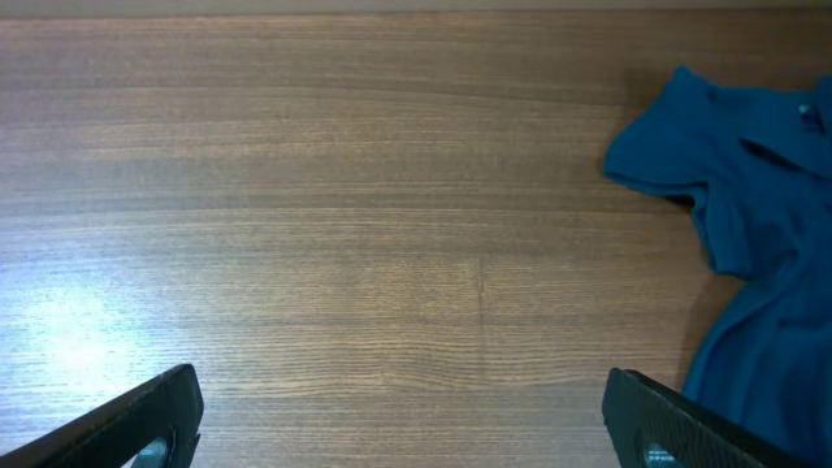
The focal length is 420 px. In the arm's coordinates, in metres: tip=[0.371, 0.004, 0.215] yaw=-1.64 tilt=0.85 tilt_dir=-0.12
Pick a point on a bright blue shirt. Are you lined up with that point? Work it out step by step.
Bright blue shirt: at (726, 147)
Going straight down, the gripper lands at: (395, 408)
Error right in the image ~ 0.284 m
Error up in the image ~ 0.213 m
Image right, in the arm's axes = (cos(yaw), sin(yaw)) = (cos(-1.64), sin(-1.64)) = (-0.069, -0.998)
Image up, in the arm's axes = (-sin(yaw), cos(yaw)) = (0.998, -0.069)
Move = error right * image right + error up * image up = 0.284 * (-0.069, -0.998) + 0.213 * (0.998, -0.069) = (0.193, -0.298) m
Goal = tip + move = (0.371, 0.004) + (0.193, -0.298) = (0.564, -0.294) m
Distance to move = sqrt(0.193**2 + (-0.298)**2) = 0.355 m
Lined up (within 0.02 m)? 0.355 >= 0.02, so no
